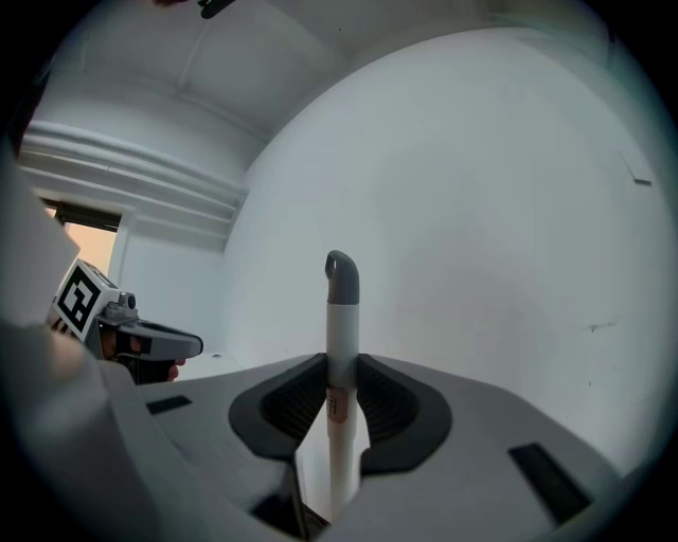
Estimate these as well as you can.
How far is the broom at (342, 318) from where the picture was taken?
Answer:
Roughly 0.098 m
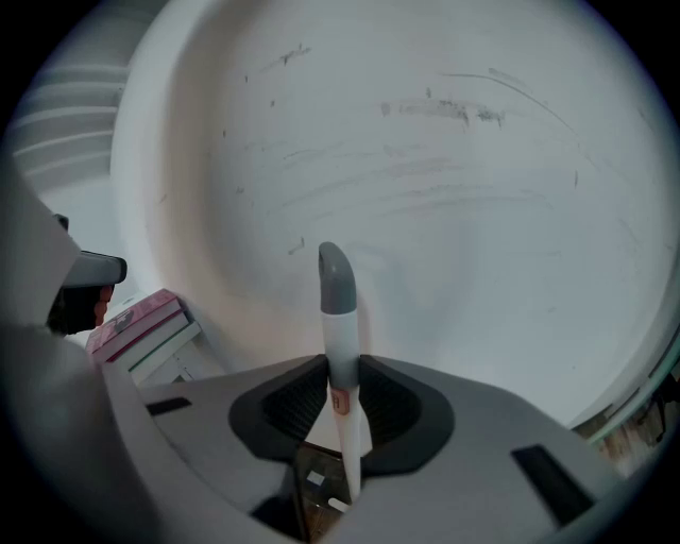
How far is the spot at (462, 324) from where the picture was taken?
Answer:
Roughly 0.112 m
